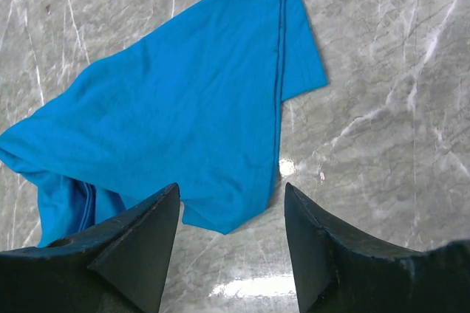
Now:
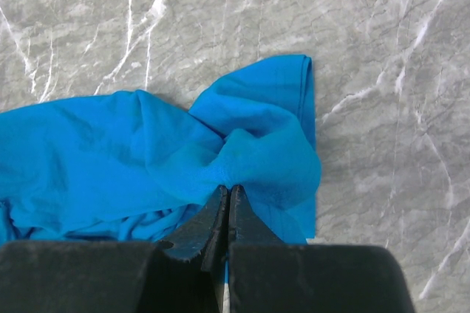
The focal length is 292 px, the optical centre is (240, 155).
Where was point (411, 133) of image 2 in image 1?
[432, 153]
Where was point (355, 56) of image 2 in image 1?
[361, 79]
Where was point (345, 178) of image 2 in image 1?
[360, 203]
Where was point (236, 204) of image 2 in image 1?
on the gripper
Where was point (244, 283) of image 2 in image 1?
on the gripper
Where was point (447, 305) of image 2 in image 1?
out of view
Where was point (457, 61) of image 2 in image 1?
out of view
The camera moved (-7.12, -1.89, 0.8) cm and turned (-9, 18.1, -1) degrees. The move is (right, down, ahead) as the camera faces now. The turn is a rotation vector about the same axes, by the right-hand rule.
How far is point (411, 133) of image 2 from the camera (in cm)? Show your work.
Same point in image 1: (432, 153)
Lens distortion: small
Without the rotation = (432, 153) rotated by (9, -18.1, 1) degrees = (321, 112)
Disparity in x = 321 − 411 = -90 px
Pixels from centre = 321 − 240 = 81 px
Depth = (focal length × move right − pixels from centre × move ahead) / disparity = (292 × (-7.12) − 81 × 0.8) / (-90) = (-2079.04 − 64.8) / (-90) = -2143.84 / (-90) = 23.8 cm
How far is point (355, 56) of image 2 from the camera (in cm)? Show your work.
Same point in image 1: (361, 79)
Lens distortion: small
Without the rotation = (361, 79) rotated by (9, -18.1, 1) degrees = (267, 37)
Disparity in x = 267 − 355 = -88 px
Pixels from centre = 267 − 240 = 27 px
Depth = (focal length × move right − pixels from centre × move ahead) / disparity = (292 × (-7.12) − 27 × 0.8) / (-88) = (-2079.04 − 21.6) / (-88) = -2100.64 / (-88) = 23.9 cm
